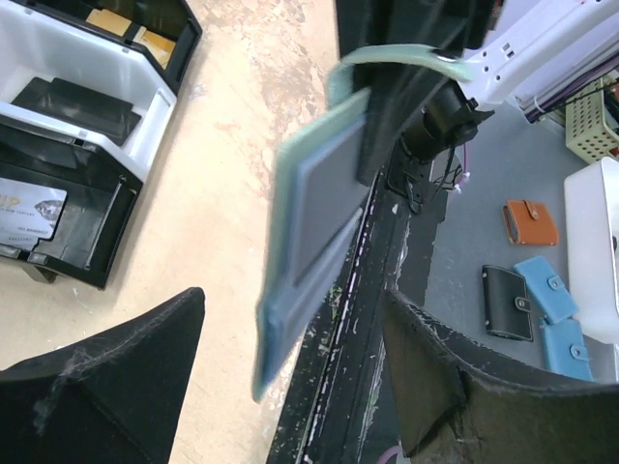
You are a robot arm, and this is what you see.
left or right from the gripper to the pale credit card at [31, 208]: Left.
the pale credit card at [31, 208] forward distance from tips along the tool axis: 19 centimetres.
